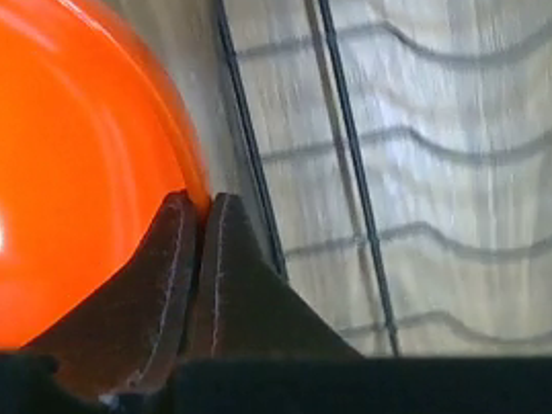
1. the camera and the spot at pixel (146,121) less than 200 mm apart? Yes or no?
Yes
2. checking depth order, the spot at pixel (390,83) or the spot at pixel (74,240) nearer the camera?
The spot at pixel (74,240) is closest.
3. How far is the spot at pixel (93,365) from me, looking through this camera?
It's about 75 mm away.
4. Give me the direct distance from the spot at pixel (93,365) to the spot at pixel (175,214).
Just about 56 mm.
